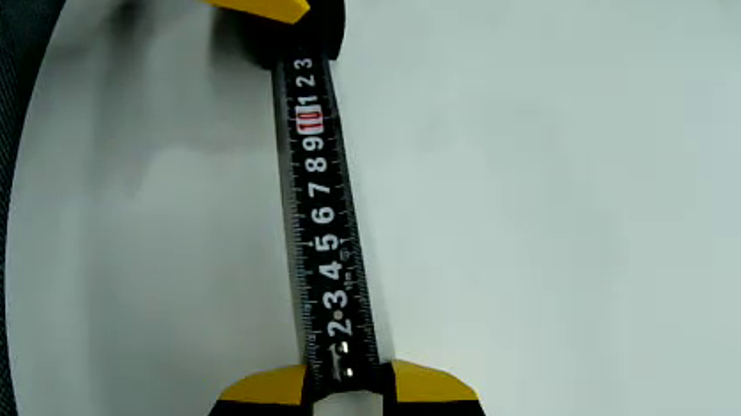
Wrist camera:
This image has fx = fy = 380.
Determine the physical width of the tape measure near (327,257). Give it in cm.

2.3

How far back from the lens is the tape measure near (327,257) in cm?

12.0

